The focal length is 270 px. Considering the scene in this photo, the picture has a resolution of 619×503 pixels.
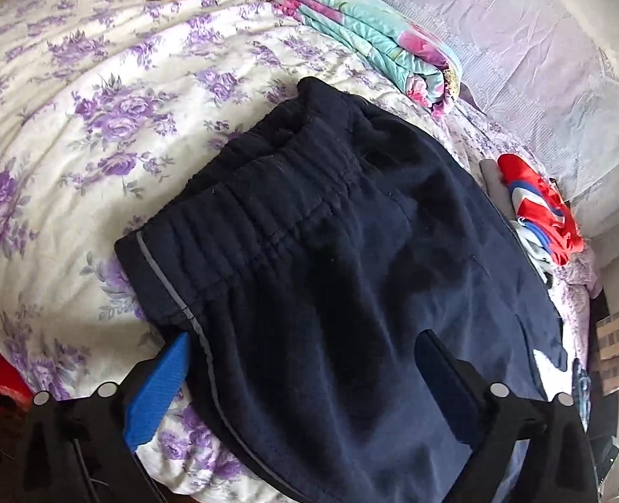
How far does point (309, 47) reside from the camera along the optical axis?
30.8 cm

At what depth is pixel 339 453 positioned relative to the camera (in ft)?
0.294

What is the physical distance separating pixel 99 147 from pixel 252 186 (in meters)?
0.092

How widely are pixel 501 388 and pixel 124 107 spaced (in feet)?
0.751

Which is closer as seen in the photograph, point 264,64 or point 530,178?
point 264,64

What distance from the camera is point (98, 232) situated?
0.093 metres

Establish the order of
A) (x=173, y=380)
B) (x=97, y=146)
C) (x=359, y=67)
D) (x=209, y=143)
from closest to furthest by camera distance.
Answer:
(x=173, y=380) → (x=97, y=146) → (x=209, y=143) → (x=359, y=67)

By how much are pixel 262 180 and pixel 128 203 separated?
66 millimetres

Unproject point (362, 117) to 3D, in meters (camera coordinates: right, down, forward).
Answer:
(0.046, -0.115, 0.210)

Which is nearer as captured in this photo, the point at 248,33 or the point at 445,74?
the point at 248,33

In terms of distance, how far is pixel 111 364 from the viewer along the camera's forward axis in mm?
80

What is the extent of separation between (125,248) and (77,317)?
37 millimetres

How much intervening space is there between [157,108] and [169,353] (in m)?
0.148

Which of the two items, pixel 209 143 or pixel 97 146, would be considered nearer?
pixel 97 146

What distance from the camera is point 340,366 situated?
11.3 cm

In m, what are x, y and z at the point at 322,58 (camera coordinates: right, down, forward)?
(0.020, -0.272, 0.313)

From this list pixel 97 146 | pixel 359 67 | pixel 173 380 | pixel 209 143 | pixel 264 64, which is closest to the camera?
pixel 173 380

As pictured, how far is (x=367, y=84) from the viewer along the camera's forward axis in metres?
0.333

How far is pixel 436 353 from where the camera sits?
8.7cm

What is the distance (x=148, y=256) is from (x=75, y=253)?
3.8 centimetres

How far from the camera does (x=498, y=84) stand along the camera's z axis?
0.569 metres

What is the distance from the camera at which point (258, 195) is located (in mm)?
119

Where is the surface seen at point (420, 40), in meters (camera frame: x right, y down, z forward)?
(0.201, -0.379, 0.348)
